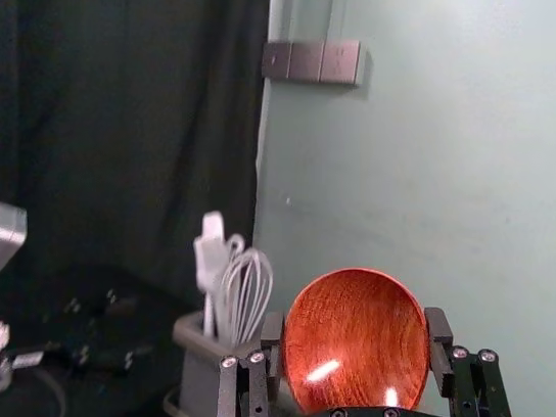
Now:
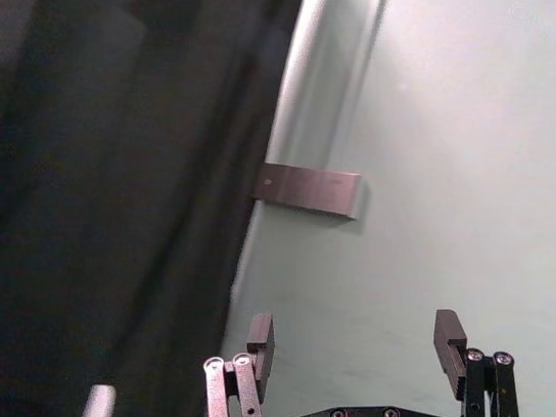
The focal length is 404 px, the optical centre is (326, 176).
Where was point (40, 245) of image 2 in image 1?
[84, 138]
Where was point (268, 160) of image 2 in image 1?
[270, 39]
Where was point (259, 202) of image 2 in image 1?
[267, 80]
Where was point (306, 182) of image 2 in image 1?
[309, 55]
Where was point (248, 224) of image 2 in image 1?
[260, 101]
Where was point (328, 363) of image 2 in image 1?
[348, 209]
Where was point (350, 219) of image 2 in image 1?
[354, 86]
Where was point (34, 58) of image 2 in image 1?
out of view
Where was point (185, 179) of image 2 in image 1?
[196, 64]
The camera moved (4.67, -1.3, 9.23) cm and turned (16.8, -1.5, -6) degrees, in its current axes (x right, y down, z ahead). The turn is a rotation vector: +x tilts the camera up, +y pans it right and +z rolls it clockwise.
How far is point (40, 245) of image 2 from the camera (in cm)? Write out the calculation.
Match in image 1: (84, 138)
Lens distortion: small
Without the rotation = (84, 138) rotated by (-16.8, 1.5, 6) degrees = (96, 232)
Shift in x = 96 − 40 = 56 px
Pixels from centre = 96 − 326 = -230 px
Depth = (focal length × move right − pixels from centre × move ahead) ÷ shift = (404 × 4.67 − (-230) × 9.23) ÷ 56 = (1886.68 − (-2122.9)) ÷ 56 = 4009.58 ÷ 56 = 71.6 cm
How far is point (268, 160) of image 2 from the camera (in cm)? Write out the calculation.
Match in image 1: (270, 39)
Lens distortion: small
Without the rotation = (270, 39) rotated by (-16.8, 1.5, 6) degrees = (291, 158)
Shift in x = 291 − 268 = 23 px
Pixels from centre = 291 − 326 = -35 px
Depth = (focal length × move right − pixels from centre × move ahead) ÷ shift = (404 × 4.67 − (-35) × 9.23) ÷ 23 = (1886.68 − (-323.05)) ÷ 23 = 2209.73 ÷ 23 = 96.1 cm
